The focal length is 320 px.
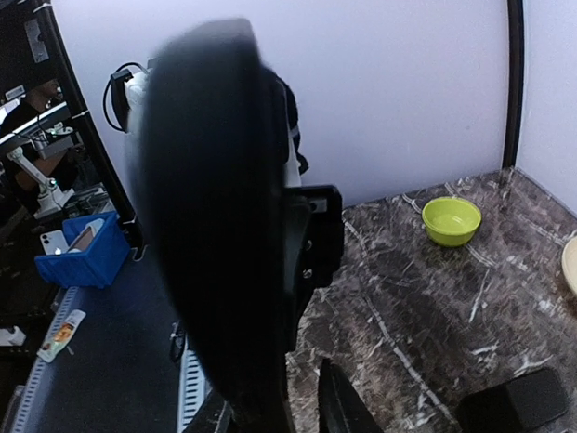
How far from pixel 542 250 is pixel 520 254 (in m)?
0.052

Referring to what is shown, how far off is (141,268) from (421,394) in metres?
0.616

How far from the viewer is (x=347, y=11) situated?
53.2cm

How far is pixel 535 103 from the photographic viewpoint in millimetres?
590

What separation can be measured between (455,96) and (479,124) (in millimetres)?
114

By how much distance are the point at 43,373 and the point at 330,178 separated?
0.763 meters

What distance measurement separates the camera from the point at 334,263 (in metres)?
0.227

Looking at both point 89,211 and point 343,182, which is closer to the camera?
point 343,182

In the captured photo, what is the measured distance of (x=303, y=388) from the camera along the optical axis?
1.279ft

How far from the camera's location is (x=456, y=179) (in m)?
0.776

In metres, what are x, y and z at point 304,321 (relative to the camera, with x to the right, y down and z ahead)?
(0.025, 0.165, 0.485)

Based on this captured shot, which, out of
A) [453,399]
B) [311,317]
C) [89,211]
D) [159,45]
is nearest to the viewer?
[453,399]

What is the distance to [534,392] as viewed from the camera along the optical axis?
11.10 inches

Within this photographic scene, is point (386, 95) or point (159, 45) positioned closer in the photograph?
point (159, 45)

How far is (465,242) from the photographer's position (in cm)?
52.4

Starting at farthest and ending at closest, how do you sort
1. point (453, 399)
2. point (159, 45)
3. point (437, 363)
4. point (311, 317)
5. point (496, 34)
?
1. point (496, 34)
2. point (159, 45)
3. point (311, 317)
4. point (437, 363)
5. point (453, 399)

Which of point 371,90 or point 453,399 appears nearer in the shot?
point 453,399

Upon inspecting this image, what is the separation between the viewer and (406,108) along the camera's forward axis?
658 mm

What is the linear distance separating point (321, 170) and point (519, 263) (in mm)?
465

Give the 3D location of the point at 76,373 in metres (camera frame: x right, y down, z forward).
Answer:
(-0.389, 0.291, 0.447)

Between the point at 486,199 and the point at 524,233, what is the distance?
0.446 ft

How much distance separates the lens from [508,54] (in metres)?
0.595

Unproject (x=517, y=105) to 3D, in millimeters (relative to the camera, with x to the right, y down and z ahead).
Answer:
(594, -286, 642)
